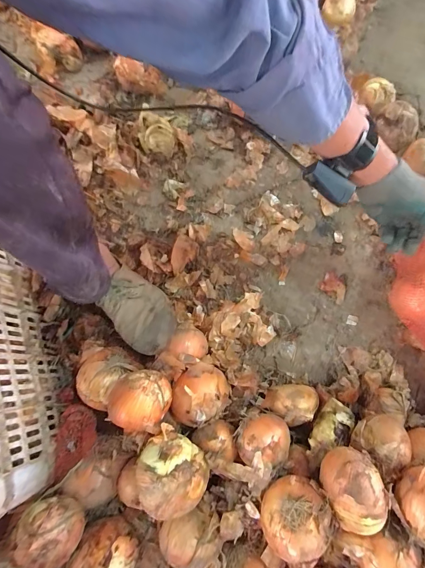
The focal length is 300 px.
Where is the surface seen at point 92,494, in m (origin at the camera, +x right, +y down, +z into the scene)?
(-0.180, 0.329, 0.466)

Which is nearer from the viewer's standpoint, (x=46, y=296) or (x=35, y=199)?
(x=35, y=199)

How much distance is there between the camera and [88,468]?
0.473 m

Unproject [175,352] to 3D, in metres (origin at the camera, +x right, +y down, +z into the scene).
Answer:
(-0.056, 0.121, 0.512)

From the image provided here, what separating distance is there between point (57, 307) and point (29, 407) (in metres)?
0.179

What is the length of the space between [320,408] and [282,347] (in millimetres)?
141

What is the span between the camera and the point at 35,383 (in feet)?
1.754

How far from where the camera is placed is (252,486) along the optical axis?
0.415 metres

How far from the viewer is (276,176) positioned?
2.188ft

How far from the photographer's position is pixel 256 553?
0.411 metres

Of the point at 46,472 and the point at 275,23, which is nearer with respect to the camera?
the point at 275,23

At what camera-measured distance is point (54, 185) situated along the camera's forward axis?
0.881 feet

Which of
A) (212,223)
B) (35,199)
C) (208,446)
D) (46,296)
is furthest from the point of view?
(212,223)

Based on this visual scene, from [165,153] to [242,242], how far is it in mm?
272

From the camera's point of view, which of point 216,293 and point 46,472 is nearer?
point 46,472

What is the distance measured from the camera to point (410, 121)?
57.2 centimetres

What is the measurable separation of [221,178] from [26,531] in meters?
0.681

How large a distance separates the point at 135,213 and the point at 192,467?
52.7cm

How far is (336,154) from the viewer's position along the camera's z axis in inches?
14.70

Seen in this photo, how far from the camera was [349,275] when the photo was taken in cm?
58.8

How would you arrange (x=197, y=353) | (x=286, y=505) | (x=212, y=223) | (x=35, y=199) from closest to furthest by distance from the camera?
(x=35, y=199), (x=286, y=505), (x=197, y=353), (x=212, y=223)

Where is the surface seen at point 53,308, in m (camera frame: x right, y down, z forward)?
(-0.284, 0.050, 0.590)

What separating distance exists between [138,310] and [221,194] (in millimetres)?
324
